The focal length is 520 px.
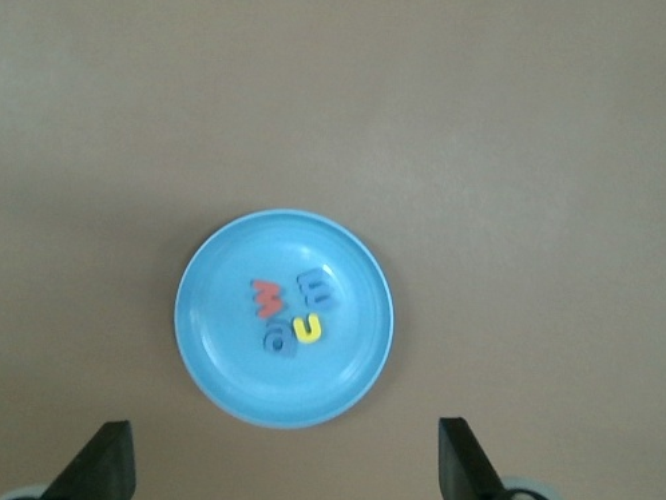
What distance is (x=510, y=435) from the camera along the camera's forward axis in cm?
49.2

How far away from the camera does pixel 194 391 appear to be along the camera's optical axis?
0.494 meters

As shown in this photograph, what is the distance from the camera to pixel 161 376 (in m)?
0.494

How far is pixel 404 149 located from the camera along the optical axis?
47.5 cm

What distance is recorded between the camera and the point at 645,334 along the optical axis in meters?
0.483

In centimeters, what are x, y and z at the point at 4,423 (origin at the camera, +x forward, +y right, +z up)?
(49.9, -32.1, -16.9)

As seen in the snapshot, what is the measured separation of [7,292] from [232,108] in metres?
0.280

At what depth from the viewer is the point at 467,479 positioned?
120mm

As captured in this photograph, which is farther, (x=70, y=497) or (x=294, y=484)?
(x=294, y=484)

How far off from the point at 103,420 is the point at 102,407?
1.3 centimetres

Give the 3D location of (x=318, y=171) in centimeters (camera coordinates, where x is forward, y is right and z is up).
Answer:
(47.8, -1.3, 7.3)

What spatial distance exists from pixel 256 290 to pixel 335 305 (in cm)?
7.4

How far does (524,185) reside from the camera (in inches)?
18.73

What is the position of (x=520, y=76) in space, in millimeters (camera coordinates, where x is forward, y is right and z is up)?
(469, 171, 158)

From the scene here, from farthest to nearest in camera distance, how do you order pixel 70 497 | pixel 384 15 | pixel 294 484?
pixel 294 484 > pixel 384 15 > pixel 70 497

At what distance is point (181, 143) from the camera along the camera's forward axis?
0.478 metres

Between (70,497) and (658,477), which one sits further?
(658,477)

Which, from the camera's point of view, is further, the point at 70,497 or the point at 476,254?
the point at 476,254

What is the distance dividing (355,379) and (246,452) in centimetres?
13.0

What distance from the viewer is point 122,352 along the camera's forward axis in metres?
0.493

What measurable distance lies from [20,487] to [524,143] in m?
0.584

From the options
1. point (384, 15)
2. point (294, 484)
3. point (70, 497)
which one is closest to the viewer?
point (70, 497)

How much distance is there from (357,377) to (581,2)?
39.7cm
